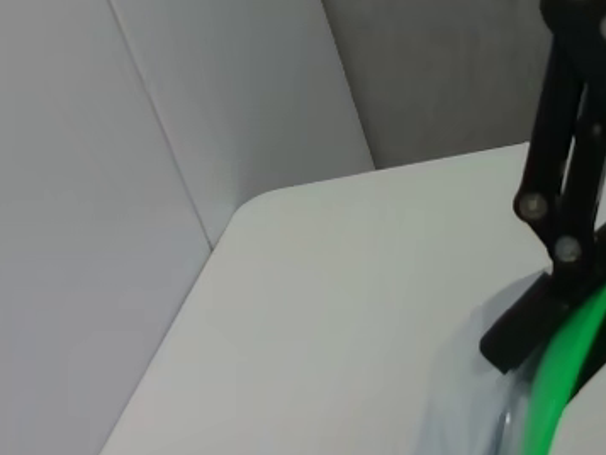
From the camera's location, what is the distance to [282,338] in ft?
1.928

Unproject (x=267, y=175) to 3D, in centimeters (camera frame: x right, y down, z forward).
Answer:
(-2.8, -4.1, 81.6)

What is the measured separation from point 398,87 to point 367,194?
32.0cm

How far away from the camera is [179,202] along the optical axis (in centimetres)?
67.4

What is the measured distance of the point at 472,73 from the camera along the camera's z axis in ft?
3.182

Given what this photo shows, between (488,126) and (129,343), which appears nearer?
(129,343)

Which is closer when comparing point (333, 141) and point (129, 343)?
point (129, 343)

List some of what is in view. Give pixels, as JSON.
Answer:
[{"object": "zipper", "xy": [542, 447]}]

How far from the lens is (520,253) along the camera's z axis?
0.574 m

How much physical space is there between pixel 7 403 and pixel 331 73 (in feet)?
1.953

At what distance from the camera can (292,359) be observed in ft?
1.862

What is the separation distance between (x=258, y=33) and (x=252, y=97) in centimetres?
6.4

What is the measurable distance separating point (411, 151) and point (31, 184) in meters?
0.567

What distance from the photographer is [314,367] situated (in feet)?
1.815

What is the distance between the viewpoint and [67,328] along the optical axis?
0.541 m

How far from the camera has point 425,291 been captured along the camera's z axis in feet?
1.891

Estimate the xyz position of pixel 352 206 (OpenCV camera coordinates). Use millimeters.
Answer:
(33, -14, 694)
